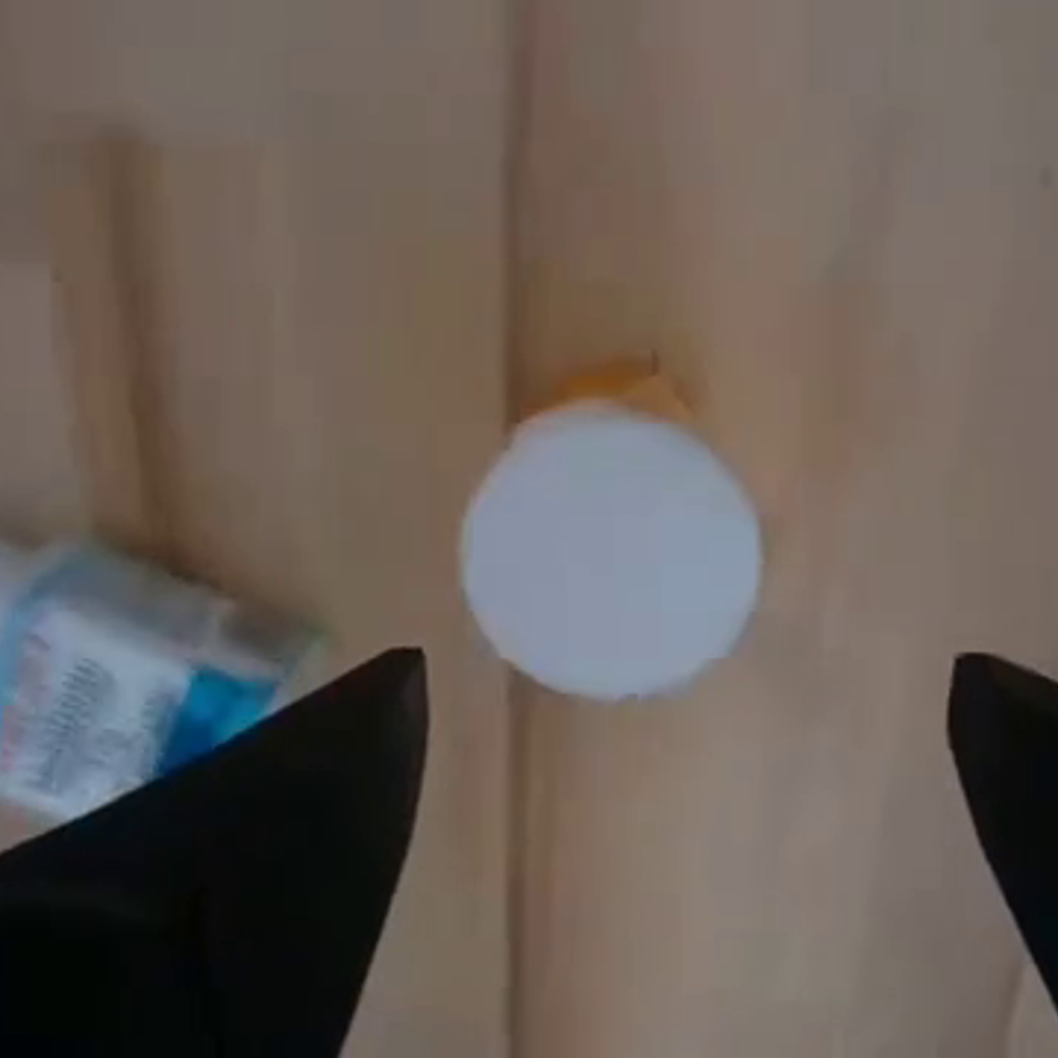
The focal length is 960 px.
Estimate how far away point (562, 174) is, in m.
0.183
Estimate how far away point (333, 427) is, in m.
0.201
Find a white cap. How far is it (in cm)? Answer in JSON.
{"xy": [609, 524], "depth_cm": 13.7}
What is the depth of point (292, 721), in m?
0.083
